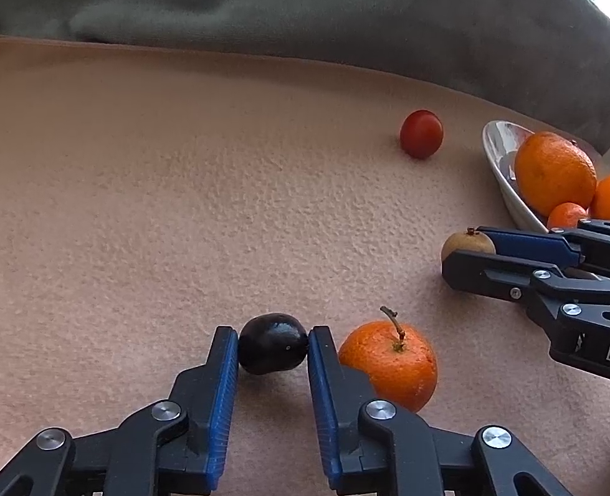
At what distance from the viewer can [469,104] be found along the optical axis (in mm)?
330

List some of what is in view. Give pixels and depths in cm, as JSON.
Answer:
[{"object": "orange mandarin", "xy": [390, 366], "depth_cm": 11.3}, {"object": "near-black plum", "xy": [273, 344], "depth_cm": 11.6}]

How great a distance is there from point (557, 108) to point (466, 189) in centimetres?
27.6

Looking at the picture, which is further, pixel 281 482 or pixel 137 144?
pixel 137 144

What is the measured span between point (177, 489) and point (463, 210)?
22.2 centimetres

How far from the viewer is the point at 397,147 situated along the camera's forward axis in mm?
254

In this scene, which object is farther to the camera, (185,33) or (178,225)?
(185,33)

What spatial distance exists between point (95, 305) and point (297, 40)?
8.86 inches

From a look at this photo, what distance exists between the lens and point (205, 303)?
0.140 m

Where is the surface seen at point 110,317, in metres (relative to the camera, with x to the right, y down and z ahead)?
(-0.069, 0.025, 0.123)

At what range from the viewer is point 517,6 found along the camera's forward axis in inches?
10.07

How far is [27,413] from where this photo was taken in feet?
0.295

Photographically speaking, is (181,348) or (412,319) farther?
(412,319)

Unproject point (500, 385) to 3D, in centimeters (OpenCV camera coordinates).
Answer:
(9.1, 6.3, 15.1)

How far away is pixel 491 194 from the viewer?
25.4 centimetres

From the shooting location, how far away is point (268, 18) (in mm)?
232

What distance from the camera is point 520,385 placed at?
15.4 cm

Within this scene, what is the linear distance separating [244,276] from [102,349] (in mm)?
64
